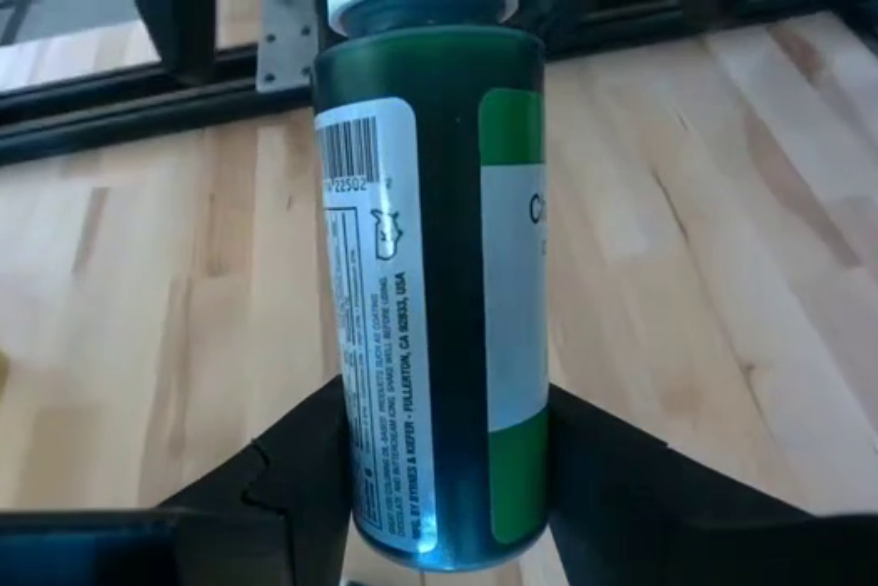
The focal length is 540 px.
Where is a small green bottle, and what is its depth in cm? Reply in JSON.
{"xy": [428, 85], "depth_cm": 6.6}
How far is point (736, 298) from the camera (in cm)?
29.6
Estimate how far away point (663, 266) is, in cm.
31.3
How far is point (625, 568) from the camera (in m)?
0.07
